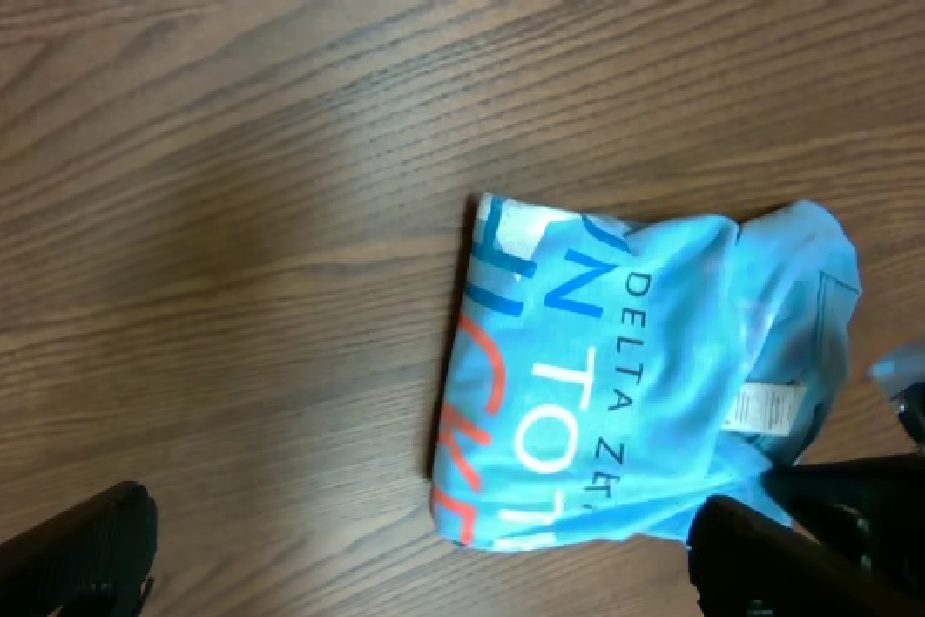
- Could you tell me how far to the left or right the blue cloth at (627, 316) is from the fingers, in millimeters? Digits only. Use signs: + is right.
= 107
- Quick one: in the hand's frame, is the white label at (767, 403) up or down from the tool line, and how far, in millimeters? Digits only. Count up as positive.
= -114
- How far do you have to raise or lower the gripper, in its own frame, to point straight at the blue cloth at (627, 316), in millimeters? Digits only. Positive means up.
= -61
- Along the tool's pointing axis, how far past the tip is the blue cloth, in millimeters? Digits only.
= 200
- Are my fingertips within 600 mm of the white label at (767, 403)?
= yes
